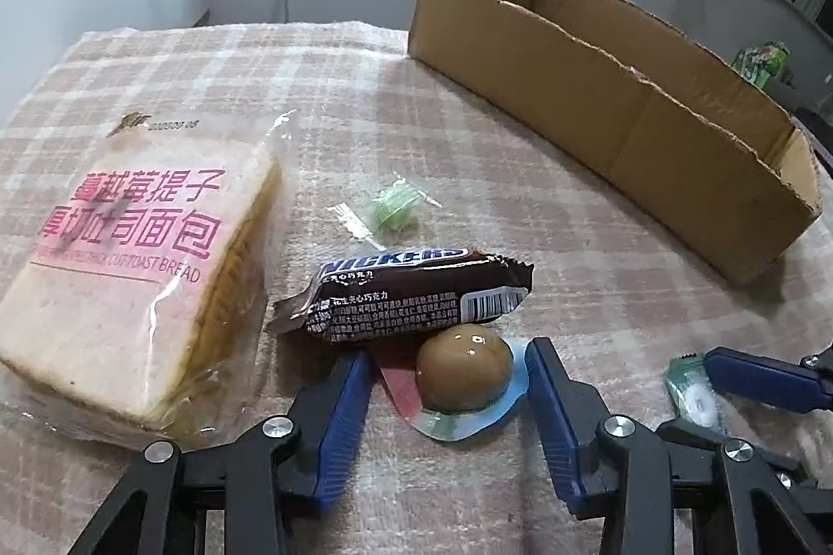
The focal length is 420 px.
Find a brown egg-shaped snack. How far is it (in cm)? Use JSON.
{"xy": [462, 366], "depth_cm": 11.0}
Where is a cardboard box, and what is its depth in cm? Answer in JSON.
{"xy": [683, 135], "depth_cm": 16.2}
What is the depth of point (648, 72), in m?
0.30
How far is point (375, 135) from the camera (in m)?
0.19
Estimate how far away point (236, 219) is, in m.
0.11
